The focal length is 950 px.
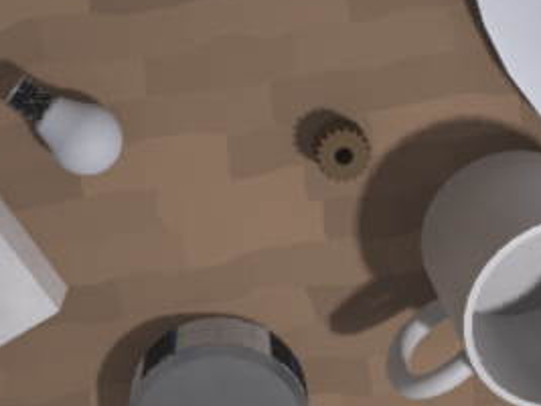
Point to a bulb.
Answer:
[69,128]

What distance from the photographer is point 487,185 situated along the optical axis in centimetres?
40.4

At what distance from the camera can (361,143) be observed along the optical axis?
0.41m

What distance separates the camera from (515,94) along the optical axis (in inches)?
16.67

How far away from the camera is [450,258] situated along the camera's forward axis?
0.39m

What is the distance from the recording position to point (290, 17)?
40.7cm

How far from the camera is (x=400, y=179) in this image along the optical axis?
434mm

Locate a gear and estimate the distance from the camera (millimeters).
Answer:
[343,159], 416 millimeters

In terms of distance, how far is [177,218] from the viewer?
0.44 m

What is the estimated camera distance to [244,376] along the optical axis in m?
0.42
